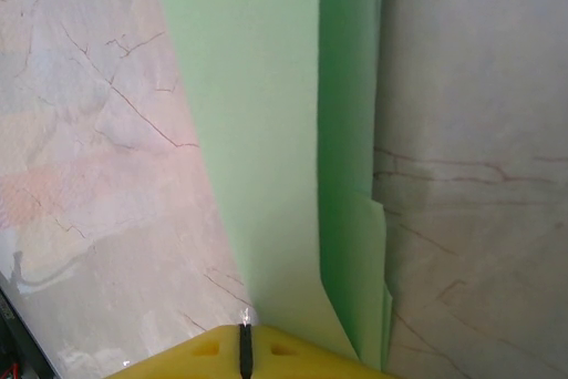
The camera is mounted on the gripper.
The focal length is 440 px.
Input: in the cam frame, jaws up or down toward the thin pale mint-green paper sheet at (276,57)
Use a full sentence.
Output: For the fingers to point right at the thin pale mint-green paper sheet at (276,57), the wrist-cam view says move up.
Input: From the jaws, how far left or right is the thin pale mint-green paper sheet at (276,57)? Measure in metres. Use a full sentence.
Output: Centering the tool tip on the thin pale mint-green paper sheet at (276,57) calls for a sideways translation of 0.004 m right.
